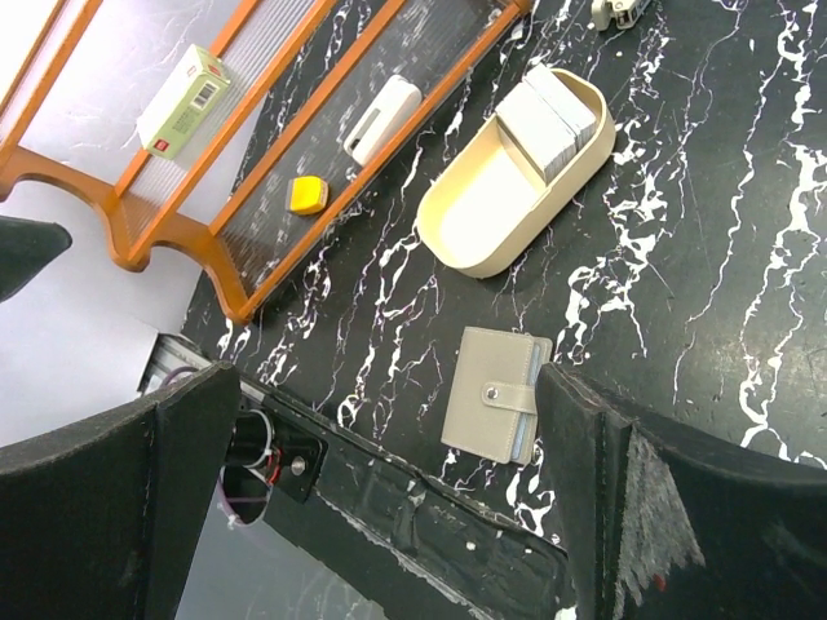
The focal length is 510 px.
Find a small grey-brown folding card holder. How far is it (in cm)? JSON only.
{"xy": [492, 410], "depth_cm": 41.5}
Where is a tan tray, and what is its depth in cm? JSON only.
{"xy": [489, 203], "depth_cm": 48.5}
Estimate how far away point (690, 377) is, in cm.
35.5
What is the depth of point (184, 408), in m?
0.110
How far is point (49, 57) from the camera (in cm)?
44.6
